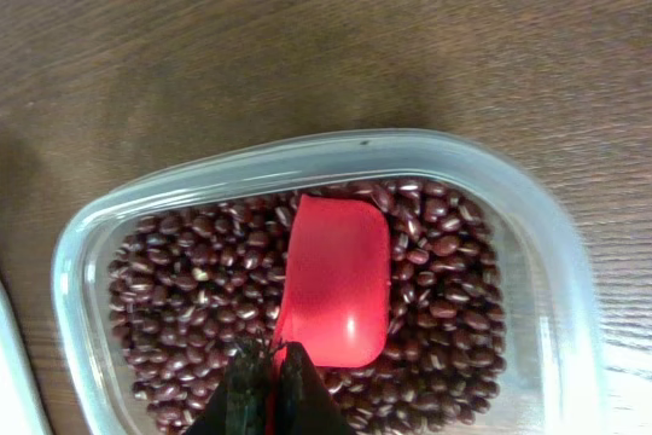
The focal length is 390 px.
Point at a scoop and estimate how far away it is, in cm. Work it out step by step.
Location: (335, 307)
Opposite edges: (325, 365), (352, 200)
Span in the image = sqrt((352 - 325)**2 + (365 - 200)**2) = 167 px
Physical span ~ 4.9 cm
Distance from the camera = focal length * physical span / span in the image = 390 * 4.9 / 167 = 11.4 cm
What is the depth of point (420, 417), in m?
0.135
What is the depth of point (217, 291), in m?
0.137
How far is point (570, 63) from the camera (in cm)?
13.5
